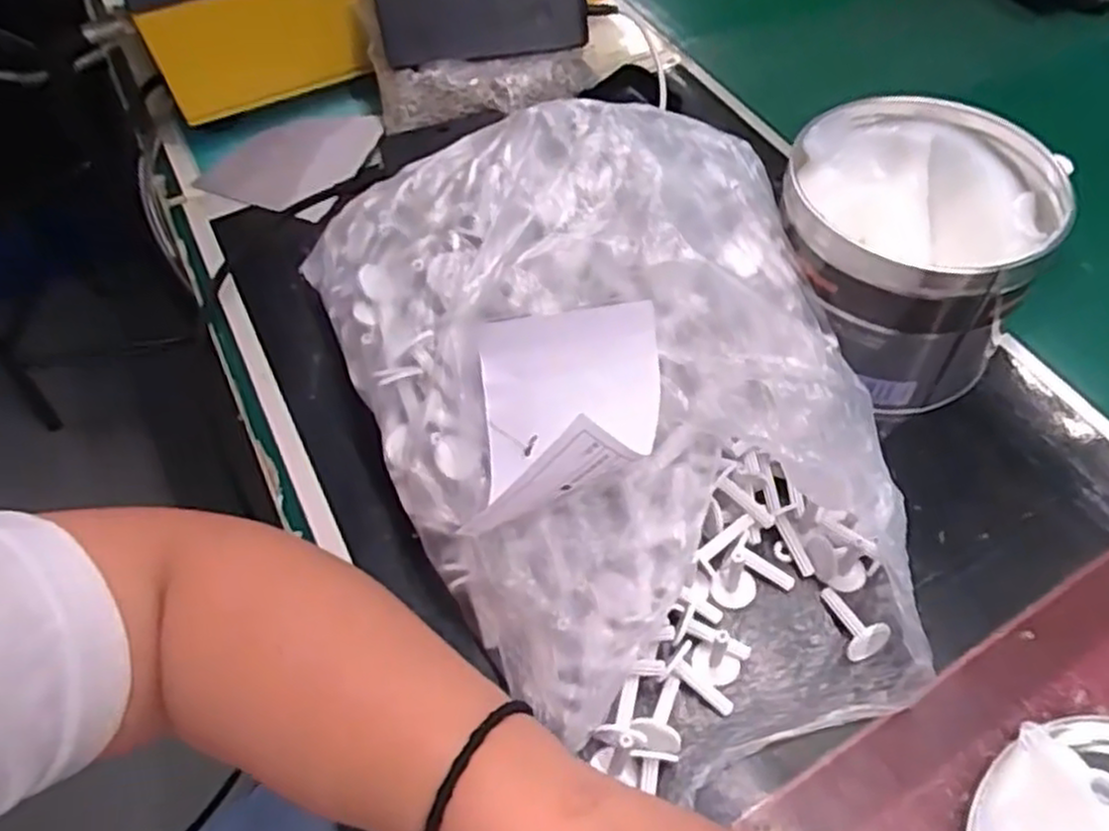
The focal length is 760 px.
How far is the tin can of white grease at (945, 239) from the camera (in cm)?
39.0
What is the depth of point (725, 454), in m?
0.27
